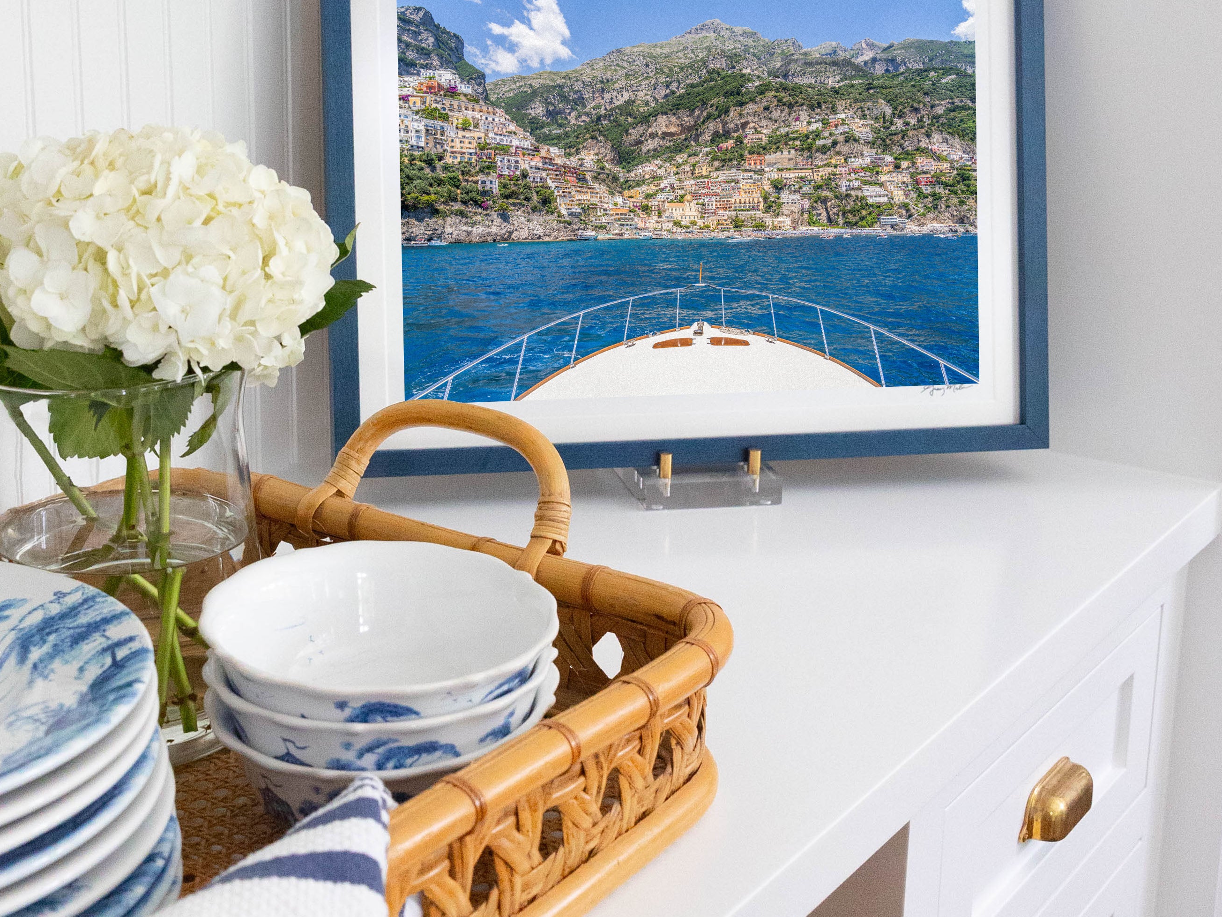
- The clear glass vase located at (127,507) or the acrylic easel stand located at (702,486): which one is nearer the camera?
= clear glass vase
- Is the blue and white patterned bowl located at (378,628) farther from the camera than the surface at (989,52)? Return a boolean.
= False
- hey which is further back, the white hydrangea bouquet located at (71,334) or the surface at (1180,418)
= surface at (1180,418)
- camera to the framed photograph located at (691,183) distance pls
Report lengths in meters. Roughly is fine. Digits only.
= 1.27
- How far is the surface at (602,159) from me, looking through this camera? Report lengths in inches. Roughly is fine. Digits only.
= 50
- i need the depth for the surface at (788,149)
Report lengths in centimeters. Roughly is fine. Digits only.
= 128
